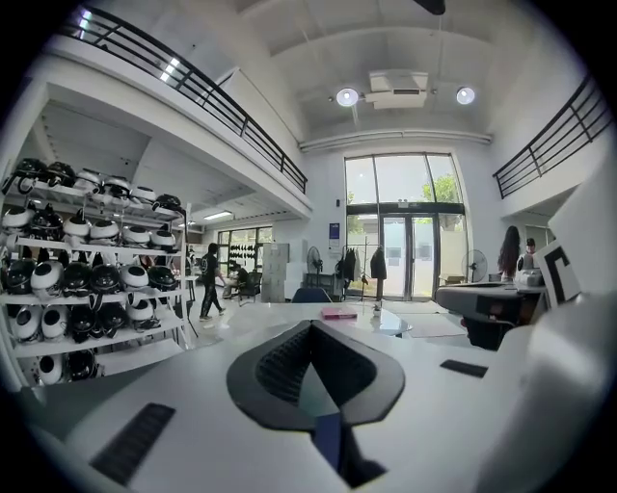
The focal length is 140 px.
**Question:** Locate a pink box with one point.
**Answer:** column 340, row 313

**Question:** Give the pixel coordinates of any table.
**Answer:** column 281, row 313

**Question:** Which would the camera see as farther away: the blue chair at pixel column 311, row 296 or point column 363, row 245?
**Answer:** Point column 363, row 245

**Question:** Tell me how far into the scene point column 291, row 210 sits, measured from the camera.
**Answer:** 3.69 meters

